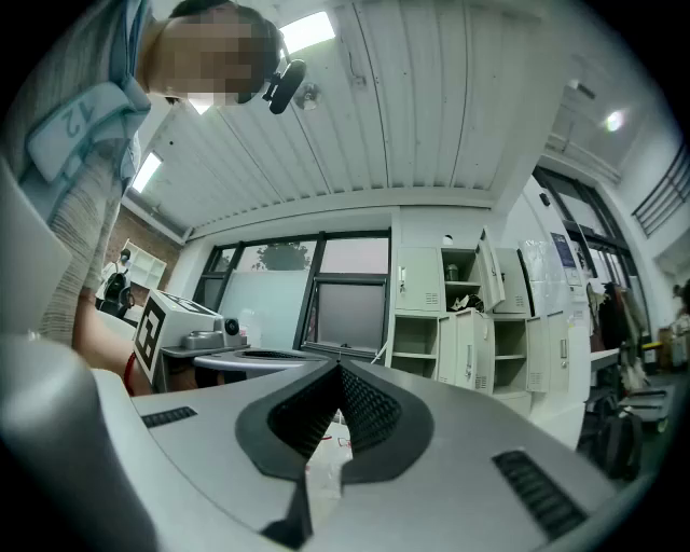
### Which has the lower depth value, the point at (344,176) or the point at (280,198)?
The point at (344,176).

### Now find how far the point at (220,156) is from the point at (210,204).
Around 1.02 metres.

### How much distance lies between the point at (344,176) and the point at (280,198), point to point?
Around 0.94 metres.

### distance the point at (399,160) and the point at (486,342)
Around 1.69 metres.

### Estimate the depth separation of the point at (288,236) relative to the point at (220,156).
Around 0.99 metres.

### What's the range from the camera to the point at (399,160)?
Around 1.36 metres.

